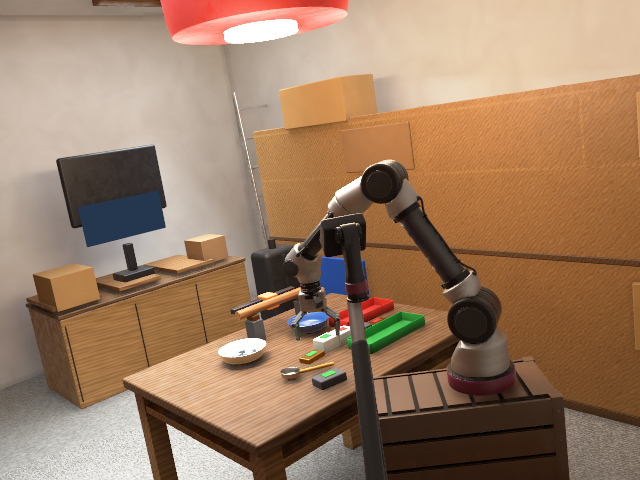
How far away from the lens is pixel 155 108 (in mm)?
5281

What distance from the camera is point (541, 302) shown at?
9.989 feet

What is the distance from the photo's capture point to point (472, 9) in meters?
3.758

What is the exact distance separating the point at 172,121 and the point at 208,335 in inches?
79.22

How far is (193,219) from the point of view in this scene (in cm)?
558.1

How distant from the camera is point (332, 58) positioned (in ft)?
15.502

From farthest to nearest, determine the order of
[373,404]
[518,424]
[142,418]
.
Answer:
[142,418] → [518,424] → [373,404]

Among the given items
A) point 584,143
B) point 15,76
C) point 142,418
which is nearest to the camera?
point 142,418

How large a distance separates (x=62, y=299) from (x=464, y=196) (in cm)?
257.3

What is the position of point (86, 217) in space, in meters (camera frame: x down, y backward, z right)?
(-0.153, -4.128, -1.592)

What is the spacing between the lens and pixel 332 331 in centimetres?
228.1

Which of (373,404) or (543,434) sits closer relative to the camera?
(373,404)

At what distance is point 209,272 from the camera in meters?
4.567

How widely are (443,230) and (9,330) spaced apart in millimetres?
3340

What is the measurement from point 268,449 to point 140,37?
441.4 cm

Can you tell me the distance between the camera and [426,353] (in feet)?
6.921

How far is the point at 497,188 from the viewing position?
307.4cm

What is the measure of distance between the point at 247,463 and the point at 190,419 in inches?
10.18

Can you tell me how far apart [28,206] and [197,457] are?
8.434 ft

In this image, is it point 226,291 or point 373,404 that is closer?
point 373,404

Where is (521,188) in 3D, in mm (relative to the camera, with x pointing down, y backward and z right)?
(-253, -2976, 990)

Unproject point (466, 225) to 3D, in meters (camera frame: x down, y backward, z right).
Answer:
(-0.078, -3.267, 0.790)

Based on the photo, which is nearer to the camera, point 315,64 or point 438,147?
point 438,147
